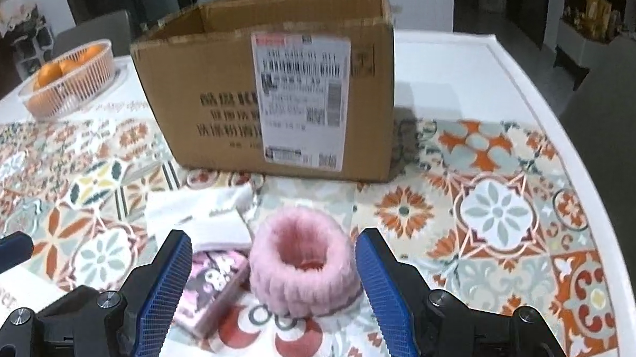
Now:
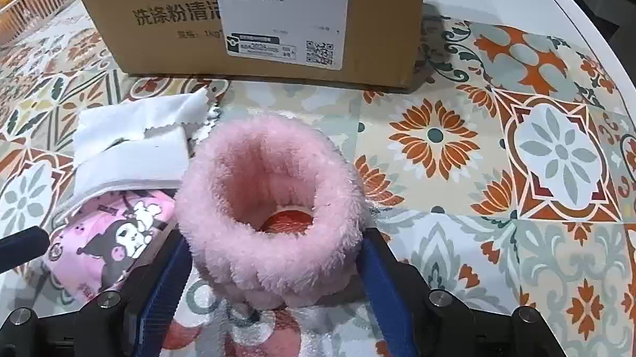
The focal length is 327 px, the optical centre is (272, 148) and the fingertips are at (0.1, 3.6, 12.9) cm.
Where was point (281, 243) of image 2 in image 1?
[310, 274]
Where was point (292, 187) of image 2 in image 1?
[313, 248]
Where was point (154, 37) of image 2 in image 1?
[211, 144]
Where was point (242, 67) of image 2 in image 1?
[274, 168]
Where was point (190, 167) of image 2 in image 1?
[257, 236]
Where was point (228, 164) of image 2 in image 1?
[278, 234]
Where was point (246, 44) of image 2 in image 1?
[278, 154]
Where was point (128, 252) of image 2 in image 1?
[215, 287]
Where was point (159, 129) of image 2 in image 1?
[221, 211]
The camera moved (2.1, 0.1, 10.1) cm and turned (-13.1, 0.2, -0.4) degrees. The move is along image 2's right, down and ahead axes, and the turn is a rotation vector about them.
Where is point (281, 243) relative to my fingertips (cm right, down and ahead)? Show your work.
Match in image 1: (310, 274)
Lens distortion: too large to triangulate
Depth ~ 9.8 cm
Right of the camera = (x - centre x) * depth / focal length = (281 - 272) * 9.8 / 327 = 0.3 cm
Down from the camera = (y - centre y) * depth / focal length = (243 - 148) * 9.8 / 327 = 2.8 cm
From the fingertips = (right, down, depth) - fingertips = (0.3, 2.8, 9.8) - (0.1, 3.6, 12.9) = (0.2, -0.8, -3.1) cm
If I closed now, would that point be between the fingertips? maybe
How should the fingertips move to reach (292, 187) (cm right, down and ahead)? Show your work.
Match in image 1: (313, 248)
Lens distortion: too large to triangulate
Depth ~ 13.8 cm
Right of the camera = (x - centre x) * depth / focal length = (292 - 272) * 13.8 / 327 = 0.8 cm
Down from the camera = (y - centre y) * depth / focal length = (187 - 148) * 13.8 / 327 = 1.6 cm
From the fingertips = (right, down, depth) - fingertips = (0.8, 1.6, 13.8) - (0.1, 3.6, 12.9) = (0.7, -2.0, 0.9) cm
If I closed now, would that point be between the fingertips? maybe
